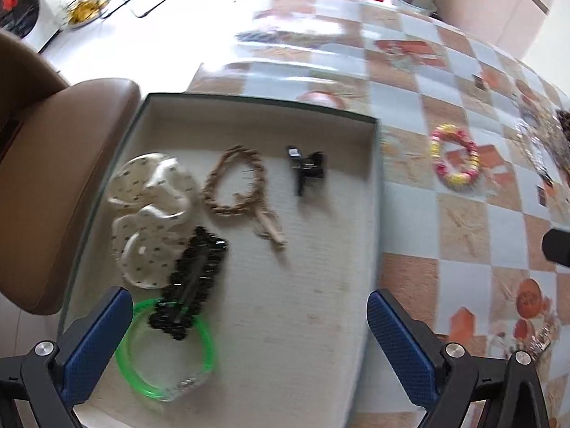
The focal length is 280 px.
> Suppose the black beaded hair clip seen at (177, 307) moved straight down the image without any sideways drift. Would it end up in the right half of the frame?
no
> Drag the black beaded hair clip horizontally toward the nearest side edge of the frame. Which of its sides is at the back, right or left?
right
